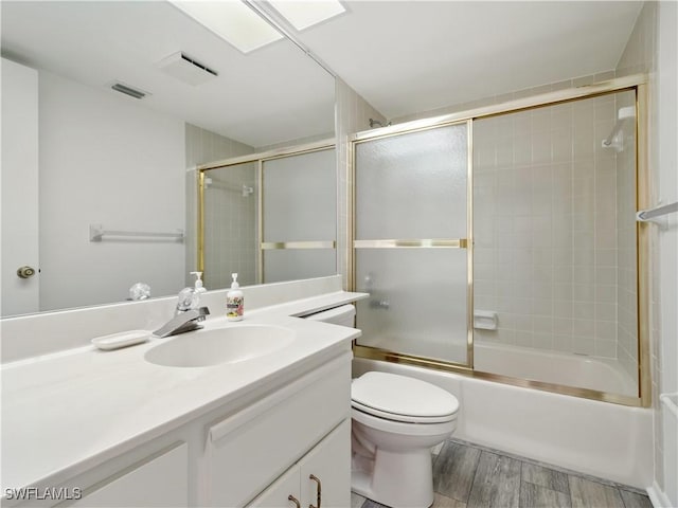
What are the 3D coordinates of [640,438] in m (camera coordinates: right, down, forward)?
(1.32, 0.81, 1.39)

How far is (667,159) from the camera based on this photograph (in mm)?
1257

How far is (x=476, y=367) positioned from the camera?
7.55 feet

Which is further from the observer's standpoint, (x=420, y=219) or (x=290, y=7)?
(x=420, y=219)

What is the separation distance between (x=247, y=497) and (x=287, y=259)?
116cm

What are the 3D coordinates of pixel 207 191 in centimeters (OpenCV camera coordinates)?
(-51, -24, 123)

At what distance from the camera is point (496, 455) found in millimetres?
1645

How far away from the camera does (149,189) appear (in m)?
1.04

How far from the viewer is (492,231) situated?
247 centimetres

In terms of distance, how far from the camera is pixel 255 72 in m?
1.55

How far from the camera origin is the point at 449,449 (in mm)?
1706

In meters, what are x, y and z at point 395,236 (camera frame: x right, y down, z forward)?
(0.36, -0.11, 2.01)

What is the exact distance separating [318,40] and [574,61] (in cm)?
158

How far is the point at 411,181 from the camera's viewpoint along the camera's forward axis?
77.6 inches

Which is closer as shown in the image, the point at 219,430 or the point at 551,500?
the point at 219,430

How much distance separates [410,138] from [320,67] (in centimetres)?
69

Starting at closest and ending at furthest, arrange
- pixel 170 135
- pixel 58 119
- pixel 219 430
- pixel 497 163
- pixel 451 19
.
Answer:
pixel 219 430 < pixel 58 119 < pixel 170 135 < pixel 451 19 < pixel 497 163

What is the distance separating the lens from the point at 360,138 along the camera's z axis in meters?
2.13

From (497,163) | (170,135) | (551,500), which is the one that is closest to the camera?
(170,135)

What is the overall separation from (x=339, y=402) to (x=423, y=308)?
1118mm

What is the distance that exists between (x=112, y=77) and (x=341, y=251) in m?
1.44

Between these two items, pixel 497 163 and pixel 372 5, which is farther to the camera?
pixel 497 163

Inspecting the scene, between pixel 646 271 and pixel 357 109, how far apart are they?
1.89 metres
